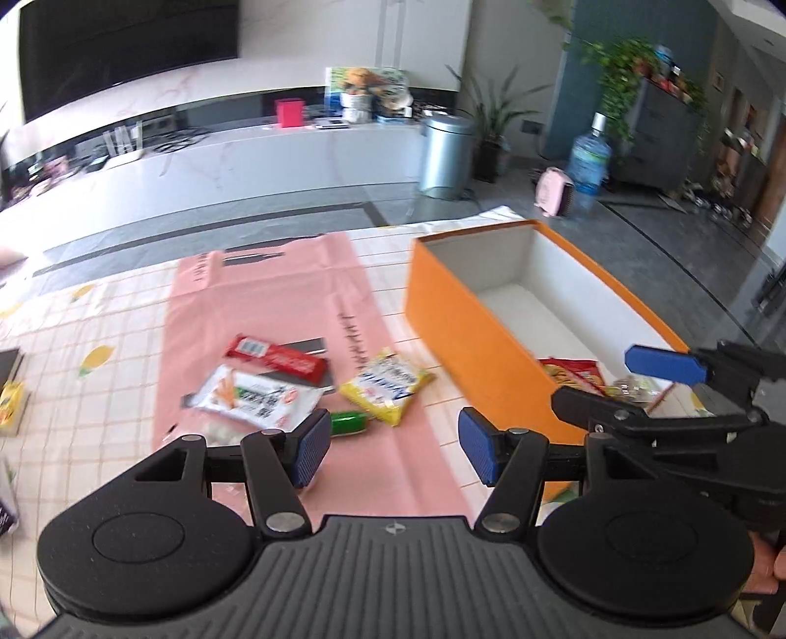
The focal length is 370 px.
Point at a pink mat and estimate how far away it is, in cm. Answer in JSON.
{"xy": [275, 295], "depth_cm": 47.5}
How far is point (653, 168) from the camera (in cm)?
223.9
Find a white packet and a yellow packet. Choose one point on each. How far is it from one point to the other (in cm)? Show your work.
White packet: at (256, 399), depth: about 34.1 cm
Yellow packet: at (388, 386), depth: about 37.2 cm
Gap in the image plane: about 13.1 cm
Depth gap = 37.2 - 34.1 = 3.1 cm
Total distance = sqrt(gap in the image plane^2 + depth gap^2) = sqrt(13.1^2 + 3.1^2) = 13.5 cm
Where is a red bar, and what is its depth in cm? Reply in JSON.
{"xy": [277, 356], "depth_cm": 38.3}
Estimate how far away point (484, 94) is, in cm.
179.8
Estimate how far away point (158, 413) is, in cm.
32.8
